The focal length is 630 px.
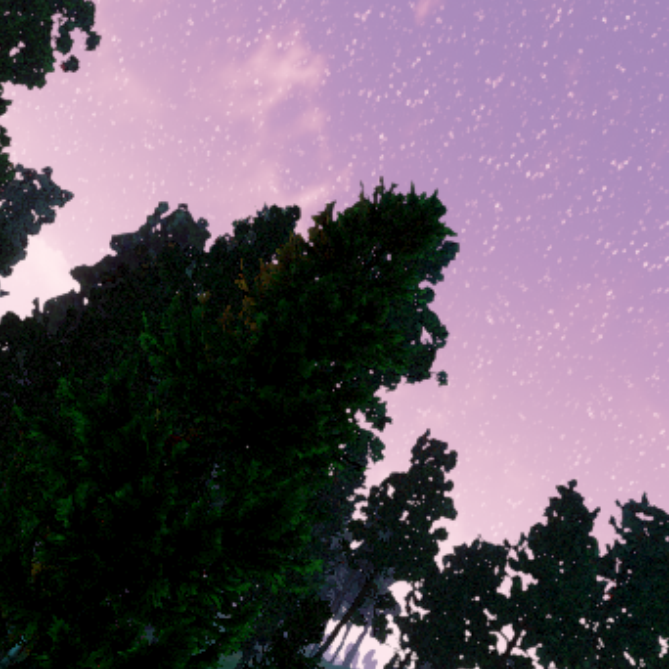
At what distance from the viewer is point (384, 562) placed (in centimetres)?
5929

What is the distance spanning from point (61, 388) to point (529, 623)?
59.0 meters

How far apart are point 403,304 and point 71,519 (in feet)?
171

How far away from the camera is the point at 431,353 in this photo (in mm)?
60281

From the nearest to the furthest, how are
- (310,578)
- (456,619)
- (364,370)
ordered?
(364,370) → (456,619) → (310,578)

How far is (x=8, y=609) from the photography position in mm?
10718

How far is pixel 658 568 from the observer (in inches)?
2400

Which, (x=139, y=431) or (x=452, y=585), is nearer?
(x=139, y=431)

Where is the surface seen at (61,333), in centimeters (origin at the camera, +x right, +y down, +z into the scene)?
(-2332, -17, 5302)

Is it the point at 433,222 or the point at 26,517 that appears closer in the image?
the point at 26,517

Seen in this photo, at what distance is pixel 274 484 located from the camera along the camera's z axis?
14.1 m

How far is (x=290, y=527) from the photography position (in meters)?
12.1

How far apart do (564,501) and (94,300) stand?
157 ft

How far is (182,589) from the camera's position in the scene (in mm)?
10458

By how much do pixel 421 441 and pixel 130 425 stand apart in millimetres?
59684

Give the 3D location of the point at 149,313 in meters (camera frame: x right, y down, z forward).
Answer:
(-16.84, -1.96, 56.53)

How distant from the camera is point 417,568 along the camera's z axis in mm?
60141

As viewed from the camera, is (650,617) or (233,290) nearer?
(233,290)

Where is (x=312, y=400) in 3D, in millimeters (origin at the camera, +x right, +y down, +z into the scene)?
(-474, 1325, 12972)

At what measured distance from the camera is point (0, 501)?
40.1ft

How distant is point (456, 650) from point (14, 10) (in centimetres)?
7722

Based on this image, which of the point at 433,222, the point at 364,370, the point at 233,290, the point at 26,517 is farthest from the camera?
the point at 364,370

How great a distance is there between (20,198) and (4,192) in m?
1.97
